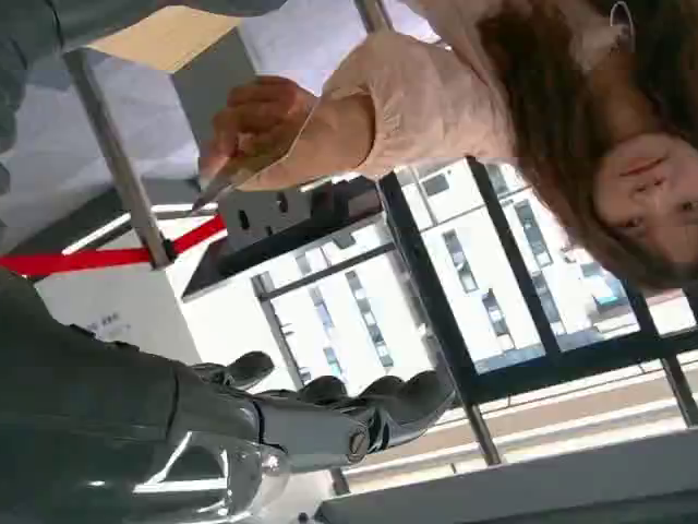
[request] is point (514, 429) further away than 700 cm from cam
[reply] nope
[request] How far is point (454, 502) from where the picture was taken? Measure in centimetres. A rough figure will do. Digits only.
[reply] 345
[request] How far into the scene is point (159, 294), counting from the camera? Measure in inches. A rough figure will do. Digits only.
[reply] 127
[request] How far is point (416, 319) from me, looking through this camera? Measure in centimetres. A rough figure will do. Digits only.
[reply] 405
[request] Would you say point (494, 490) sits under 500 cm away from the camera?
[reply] yep
